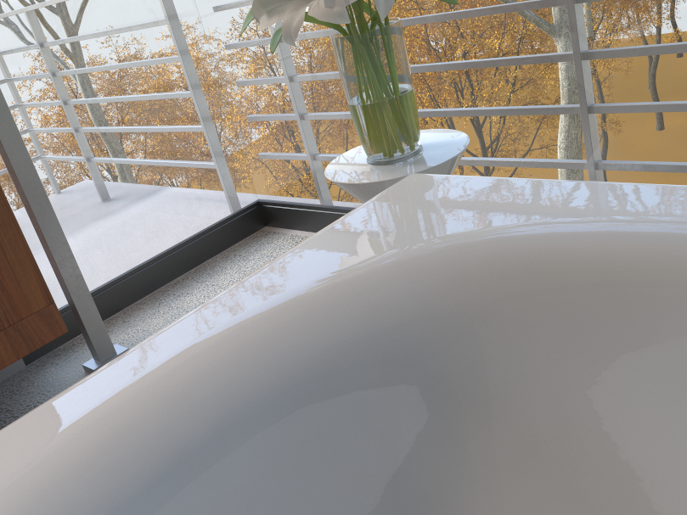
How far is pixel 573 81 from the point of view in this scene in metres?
13.5

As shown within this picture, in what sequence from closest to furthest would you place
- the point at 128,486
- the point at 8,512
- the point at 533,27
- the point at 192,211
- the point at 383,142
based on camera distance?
the point at 8,512 < the point at 128,486 < the point at 383,142 < the point at 192,211 < the point at 533,27

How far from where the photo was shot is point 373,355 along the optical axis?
3.17ft

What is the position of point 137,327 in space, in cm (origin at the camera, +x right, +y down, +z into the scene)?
(-62, 21, 228)

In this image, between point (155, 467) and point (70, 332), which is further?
point (70, 332)

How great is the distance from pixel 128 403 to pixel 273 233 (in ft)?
6.16

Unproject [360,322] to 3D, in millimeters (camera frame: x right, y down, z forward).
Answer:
(22, 84, 972)

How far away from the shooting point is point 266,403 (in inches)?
35.6

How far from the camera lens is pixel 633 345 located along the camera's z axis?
91 cm

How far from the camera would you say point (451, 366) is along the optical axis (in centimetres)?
98

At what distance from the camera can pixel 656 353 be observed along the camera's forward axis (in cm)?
89

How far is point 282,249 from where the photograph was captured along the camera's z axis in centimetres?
256

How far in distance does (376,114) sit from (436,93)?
120 ft

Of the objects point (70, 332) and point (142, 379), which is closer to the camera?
point (142, 379)

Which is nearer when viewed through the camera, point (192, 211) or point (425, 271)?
point (425, 271)

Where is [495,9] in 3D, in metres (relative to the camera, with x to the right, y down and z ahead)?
(1.10, -1.79, 5.40)

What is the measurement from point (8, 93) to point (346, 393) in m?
4.00

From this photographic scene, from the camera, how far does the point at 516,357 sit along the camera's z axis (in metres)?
0.97

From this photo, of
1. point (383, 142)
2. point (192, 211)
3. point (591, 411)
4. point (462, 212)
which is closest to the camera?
point (591, 411)

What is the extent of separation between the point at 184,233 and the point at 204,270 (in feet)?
16.6

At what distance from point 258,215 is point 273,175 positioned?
51.4 m

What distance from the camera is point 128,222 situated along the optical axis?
7456 millimetres

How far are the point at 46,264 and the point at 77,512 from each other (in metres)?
6.66
